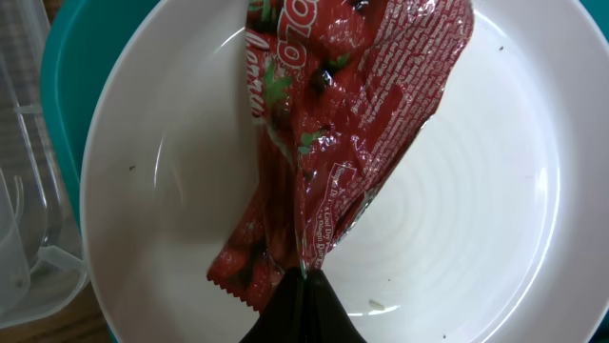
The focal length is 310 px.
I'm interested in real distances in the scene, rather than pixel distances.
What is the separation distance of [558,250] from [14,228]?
20.5 centimetres

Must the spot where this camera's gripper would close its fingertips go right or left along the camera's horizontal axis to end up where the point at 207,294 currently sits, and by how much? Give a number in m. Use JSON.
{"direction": "left", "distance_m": 0.036}

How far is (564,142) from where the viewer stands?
0.11 meters

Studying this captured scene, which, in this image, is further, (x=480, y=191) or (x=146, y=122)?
(x=480, y=191)

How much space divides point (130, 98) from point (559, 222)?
0.528 ft

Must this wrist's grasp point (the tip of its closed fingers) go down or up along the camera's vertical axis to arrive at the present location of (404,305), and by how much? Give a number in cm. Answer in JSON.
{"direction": "down", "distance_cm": 2.1}

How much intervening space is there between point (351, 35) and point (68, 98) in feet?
0.29

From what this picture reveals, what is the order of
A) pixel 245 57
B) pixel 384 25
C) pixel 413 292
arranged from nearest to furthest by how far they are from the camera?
pixel 384 25, pixel 245 57, pixel 413 292

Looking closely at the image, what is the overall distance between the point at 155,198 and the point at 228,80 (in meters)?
0.05

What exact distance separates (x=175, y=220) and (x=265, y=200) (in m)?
0.04

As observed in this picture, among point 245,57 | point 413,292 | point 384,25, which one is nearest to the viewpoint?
point 384,25

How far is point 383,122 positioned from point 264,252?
0.06 metres

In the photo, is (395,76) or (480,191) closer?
(395,76)

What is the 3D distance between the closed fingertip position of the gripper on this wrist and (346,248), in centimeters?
3.2

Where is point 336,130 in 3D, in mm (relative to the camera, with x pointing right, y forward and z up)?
(8, 86, 12)

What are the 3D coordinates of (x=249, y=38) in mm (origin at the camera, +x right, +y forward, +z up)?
(-16, 90, 39)

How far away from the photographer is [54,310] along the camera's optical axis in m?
0.12

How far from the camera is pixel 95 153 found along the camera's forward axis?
9.2cm

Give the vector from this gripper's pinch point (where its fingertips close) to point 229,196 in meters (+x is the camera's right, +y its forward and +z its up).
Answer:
(-0.027, 0.019, 0.025)

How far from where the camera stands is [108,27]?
0.315ft

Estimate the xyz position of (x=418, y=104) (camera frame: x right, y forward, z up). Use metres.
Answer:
(0.032, 0.088, 0.020)

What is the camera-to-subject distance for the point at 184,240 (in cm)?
11.4

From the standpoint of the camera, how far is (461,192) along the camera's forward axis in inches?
4.81

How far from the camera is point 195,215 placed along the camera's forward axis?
0.372ft

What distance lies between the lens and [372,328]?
0.416 ft

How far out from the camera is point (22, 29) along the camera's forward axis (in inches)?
4.12

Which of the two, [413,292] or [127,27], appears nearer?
[127,27]
